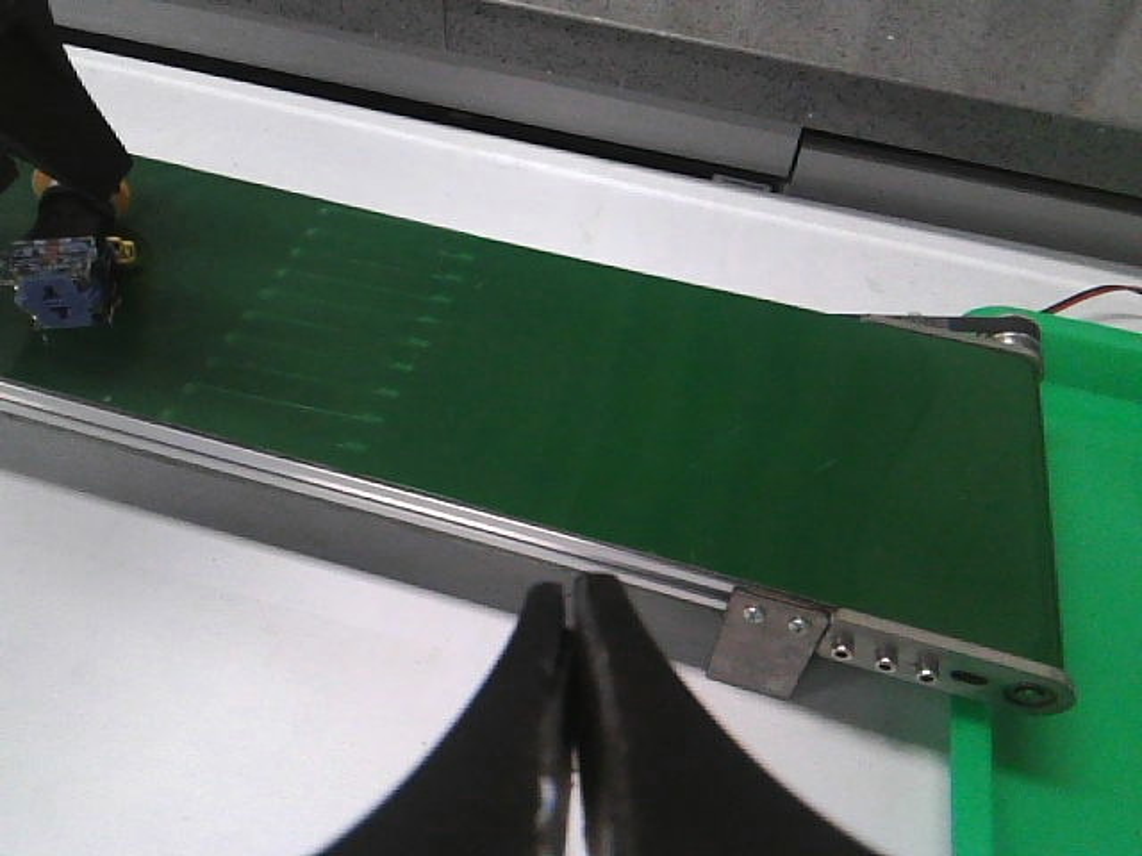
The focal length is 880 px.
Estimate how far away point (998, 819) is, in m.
0.317
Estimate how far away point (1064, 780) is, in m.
0.327
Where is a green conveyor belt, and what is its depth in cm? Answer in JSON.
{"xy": [846, 462], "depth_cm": 33.6}
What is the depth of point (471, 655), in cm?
34.9
